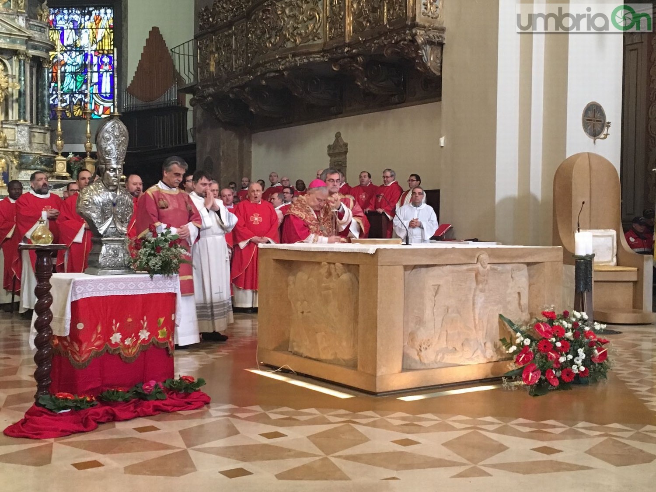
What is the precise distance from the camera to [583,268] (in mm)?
7324

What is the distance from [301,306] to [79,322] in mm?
1905

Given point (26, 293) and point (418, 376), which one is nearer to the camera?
point (418, 376)

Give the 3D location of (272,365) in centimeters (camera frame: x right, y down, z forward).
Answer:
(-45, 98, 659)

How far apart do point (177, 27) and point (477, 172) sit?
12.7m

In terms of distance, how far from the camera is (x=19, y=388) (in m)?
5.71

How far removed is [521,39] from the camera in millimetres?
11227

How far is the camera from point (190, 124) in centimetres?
2055

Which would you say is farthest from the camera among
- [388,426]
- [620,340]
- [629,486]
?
[620,340]

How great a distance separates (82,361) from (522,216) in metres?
7.62

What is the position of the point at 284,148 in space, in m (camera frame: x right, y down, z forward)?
(-0.91, -2.05, 16.92)

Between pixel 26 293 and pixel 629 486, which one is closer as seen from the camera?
pixel 629 486

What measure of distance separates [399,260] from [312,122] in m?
10.8

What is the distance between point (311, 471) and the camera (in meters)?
3.89

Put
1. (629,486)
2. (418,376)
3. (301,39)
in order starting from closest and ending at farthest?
(629,486) → (418,376) → (301,39)

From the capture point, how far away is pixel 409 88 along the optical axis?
13.4 m

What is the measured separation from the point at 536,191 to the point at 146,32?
13922mm

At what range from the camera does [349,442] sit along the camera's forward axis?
4379 mm

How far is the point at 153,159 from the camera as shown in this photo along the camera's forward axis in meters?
20.1

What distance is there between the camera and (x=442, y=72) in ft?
39.2

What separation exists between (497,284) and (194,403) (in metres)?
2.49

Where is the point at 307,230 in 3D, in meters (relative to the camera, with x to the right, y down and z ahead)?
(-0.19, -0.14, 7.22)

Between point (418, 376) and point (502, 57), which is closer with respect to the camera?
point (418, 376)
